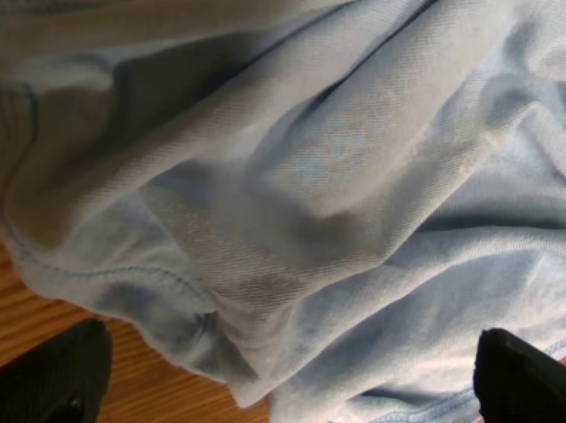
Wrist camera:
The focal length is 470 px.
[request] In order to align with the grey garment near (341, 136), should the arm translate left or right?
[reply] right
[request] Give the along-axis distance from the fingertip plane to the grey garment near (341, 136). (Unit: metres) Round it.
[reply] 0.06
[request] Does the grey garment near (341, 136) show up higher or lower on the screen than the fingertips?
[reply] higher
